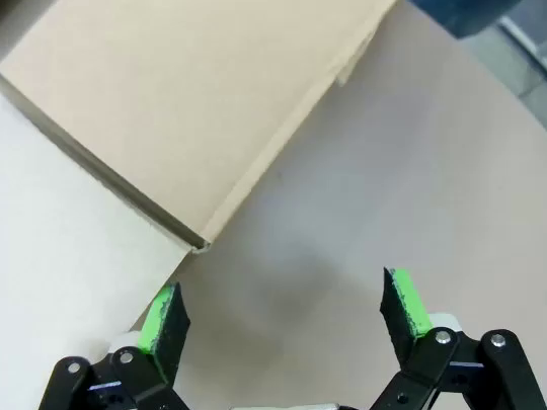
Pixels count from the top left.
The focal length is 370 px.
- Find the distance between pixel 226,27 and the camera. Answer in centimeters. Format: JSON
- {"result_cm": 14.7}
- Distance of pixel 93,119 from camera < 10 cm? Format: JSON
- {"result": false}
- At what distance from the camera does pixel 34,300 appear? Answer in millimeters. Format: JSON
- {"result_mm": 129}
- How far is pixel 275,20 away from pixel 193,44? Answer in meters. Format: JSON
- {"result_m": 0.038}
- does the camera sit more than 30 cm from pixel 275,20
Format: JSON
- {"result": false}
